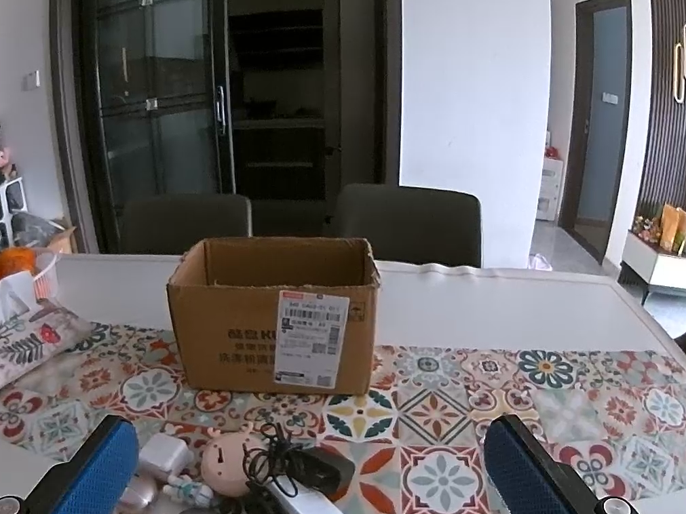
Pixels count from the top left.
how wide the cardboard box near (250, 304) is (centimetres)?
around 23.3 centimetres
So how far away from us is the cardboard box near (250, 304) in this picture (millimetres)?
around 451 millimetres
